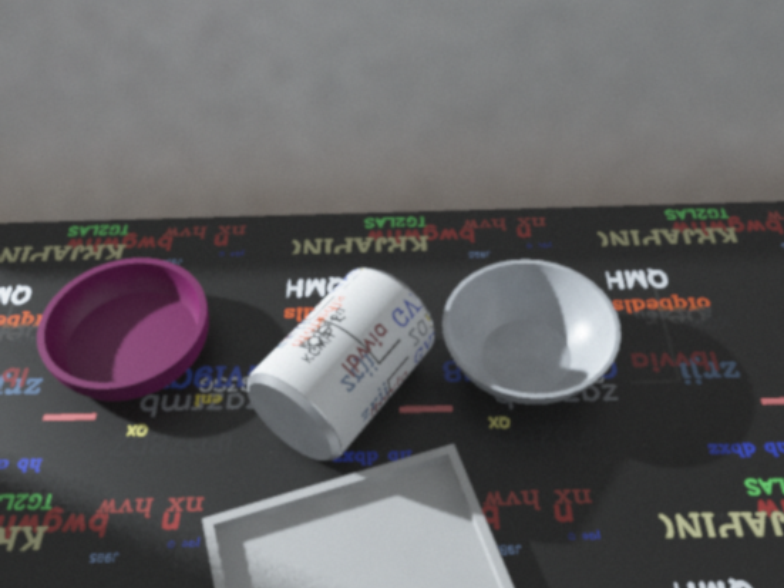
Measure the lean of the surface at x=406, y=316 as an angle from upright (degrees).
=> 47
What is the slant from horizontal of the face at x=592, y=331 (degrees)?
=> 53
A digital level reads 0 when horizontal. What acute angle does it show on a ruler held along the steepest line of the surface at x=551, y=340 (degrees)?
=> 1
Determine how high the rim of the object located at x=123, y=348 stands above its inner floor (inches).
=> 1
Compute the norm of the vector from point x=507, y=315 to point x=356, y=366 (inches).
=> 6
